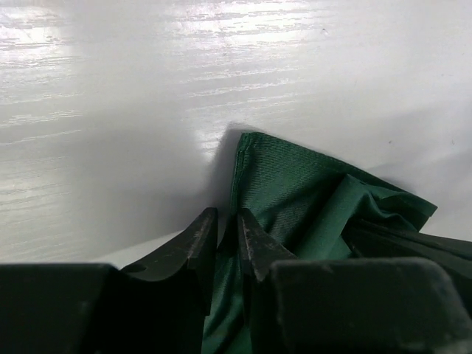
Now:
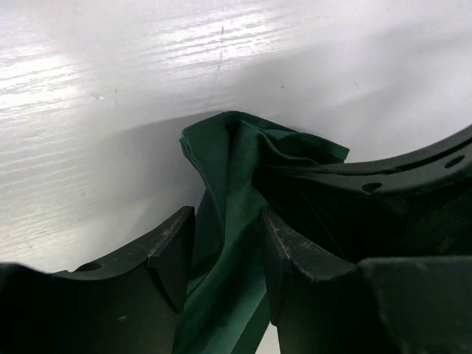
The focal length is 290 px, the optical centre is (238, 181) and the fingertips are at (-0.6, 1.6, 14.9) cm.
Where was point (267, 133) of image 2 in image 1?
[371, 190]
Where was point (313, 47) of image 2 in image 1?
[429, 105]
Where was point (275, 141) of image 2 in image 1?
[377, 199]
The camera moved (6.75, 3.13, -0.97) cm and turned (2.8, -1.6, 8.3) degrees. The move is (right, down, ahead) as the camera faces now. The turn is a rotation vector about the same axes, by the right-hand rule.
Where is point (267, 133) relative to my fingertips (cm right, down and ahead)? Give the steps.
In image 1: (371, 190)
Lens distortion: small
With the camera's turn undone = (371, 190) rotated by (-2.8, 1.6, -8.3) degrees = (382, 184)
Disparity in x = 382 - 267 = 115 px
Pixels from centre = 382 - 238 = 144 px
Depth = (focal length * move right - pixels from centre * move ahead) / disparity = (290 * 6.75 - 144 * (-0.97)) / 115 = (1957.5 - (-139.68)) / 115 = 2097.18 / 115 = 18.2 cm
Right of the camera = (x - centre x) * depth / focal length = (267 - 238) * 18.2 / 290 = 1.8 cm
Down from the camera = (y - centre y) * depth / focal length = (133 - 181) * 18.2 / 290 = -3.0 cm
Offset = (right, down, depth) - fingertips = (1.8, -3.0, 18.2) - (-0.6, 1.6, 14.9) = (2.4, -4.6, 3.3) cm
Would the fingertips close on that exact spot? no
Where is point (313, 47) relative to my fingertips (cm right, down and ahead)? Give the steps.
In image 1: (429, 105)
Lens distortion: small
With the camera's turn undone = (429, 105) rotated by (-2.8, 1.6, -8.3) degrees = (426, 91)
Disparity in x = 426 - 313 = 113 px
Pixels from centre = 426 - 238 = 188 px
Depth = (focal length * move right - pixels from centre * move ahead) / disparity = (290 * 6.75 - 188 * (-0.97)) / 113 = (1957.5 - (-182.36)) / 113 = 2139.86 / 113 = 18.9 cm
Right of the camera = (x - centre x) * depth / focal length = (313 - 238) * 18.9 / 290 = 4.9 cm
Down from the camera = (y - centre y) * depth / focal length = (47 - 181) * 18.9 / 290 = -8.7 cm
Offset = (right, down, depth) - fingertips = (4.9, -8.7, 18.9) - (-0.6, 1.6, 14.9) = (5.5, -10.3, 4.0) cm
Would the fingertips close on that exact spot? no
